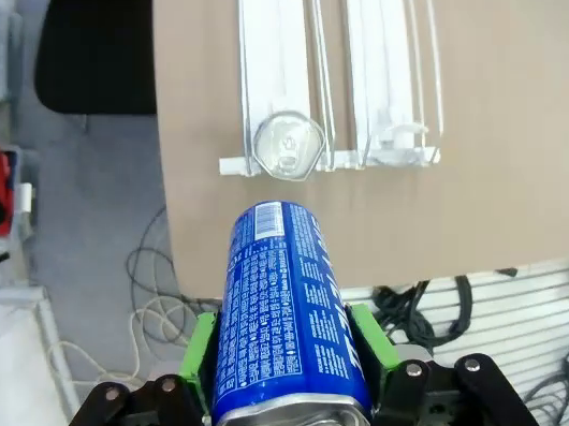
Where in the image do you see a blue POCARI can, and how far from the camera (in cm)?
(286, 297), 13.0 cm

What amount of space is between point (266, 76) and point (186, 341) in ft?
4.131

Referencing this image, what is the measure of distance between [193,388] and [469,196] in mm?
424

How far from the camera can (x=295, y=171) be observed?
0.284 m

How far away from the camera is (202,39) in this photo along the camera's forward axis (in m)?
0.393

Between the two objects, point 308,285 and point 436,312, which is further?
point 436,312

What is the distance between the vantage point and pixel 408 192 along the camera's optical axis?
17.15 inches

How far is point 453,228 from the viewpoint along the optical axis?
0.446m

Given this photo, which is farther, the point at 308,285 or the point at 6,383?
the point at 6,383

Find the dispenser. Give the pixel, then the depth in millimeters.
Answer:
[275, 29], 390 millimeters

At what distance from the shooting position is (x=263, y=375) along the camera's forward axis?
0.103 meters

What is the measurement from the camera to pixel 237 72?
40.1cm

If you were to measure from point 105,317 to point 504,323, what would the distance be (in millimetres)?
1380

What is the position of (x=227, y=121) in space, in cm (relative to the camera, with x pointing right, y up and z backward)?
(-6.2, 9.9, -41.1)

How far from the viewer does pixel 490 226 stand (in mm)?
448

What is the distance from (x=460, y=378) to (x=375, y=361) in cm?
2.8

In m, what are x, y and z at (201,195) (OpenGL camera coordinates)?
(-0.093, 0.019, -0.426)

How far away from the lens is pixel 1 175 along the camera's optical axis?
110.4cm

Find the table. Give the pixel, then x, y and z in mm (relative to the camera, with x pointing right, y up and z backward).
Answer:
(506, 157), at (279, 71, -432)

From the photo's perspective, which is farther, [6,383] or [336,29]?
[6,383]
